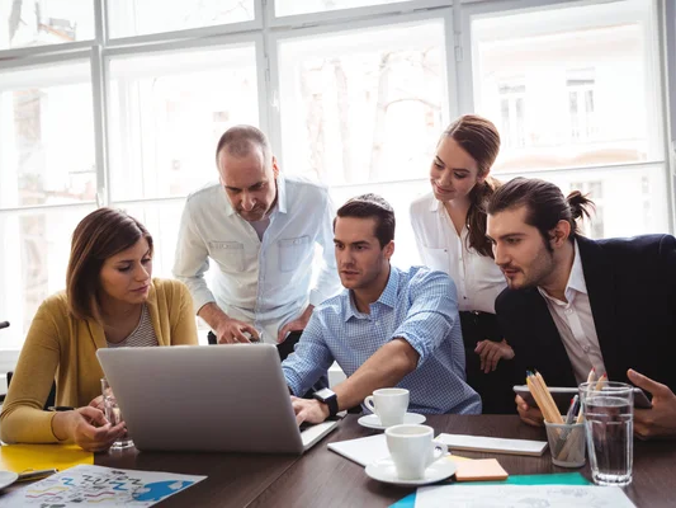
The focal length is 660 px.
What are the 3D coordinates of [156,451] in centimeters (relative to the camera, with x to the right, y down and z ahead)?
(-38, 41, 138)

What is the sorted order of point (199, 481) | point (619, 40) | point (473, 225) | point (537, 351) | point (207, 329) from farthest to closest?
point (207, 329) → point (619, 40) → point (473, 225) → point (537, 351) → point (199, 481)

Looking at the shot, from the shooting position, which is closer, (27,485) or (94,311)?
(27,485)

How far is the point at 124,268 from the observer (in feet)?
6.38

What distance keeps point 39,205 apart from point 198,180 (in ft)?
3.02

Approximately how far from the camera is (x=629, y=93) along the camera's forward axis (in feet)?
9.63

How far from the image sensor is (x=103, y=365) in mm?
1342

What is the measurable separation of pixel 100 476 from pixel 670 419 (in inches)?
42.2

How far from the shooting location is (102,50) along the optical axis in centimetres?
343

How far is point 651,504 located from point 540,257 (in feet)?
2.94

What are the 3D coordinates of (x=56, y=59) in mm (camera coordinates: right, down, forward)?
(-1497, -1036, 3512)

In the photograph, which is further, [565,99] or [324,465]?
[565,99]

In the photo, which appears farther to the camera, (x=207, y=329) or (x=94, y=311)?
(x=207, y=329)

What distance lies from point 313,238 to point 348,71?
3.38 ft

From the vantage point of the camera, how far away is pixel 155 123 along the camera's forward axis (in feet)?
11.7

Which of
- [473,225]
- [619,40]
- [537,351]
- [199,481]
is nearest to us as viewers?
[199,481]

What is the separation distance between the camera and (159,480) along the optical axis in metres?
1.18

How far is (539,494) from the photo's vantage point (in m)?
0.98

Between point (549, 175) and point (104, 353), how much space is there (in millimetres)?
2266

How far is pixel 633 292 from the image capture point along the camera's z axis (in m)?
1.67

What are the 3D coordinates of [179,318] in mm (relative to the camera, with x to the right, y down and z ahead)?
(-504, 204, 2093)

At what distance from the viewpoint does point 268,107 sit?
3189 mm

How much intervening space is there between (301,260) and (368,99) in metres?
1.01
